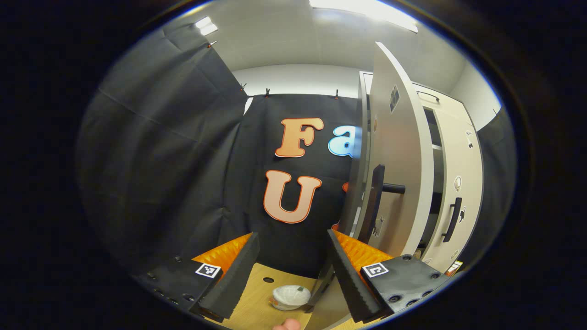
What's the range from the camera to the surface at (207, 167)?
71.3cm
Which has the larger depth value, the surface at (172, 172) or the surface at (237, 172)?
The surface at (237, 172)
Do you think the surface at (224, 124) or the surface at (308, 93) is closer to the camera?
The surface at (224, 124)
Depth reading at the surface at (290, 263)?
72.3cm
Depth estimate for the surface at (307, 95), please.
102.3cm
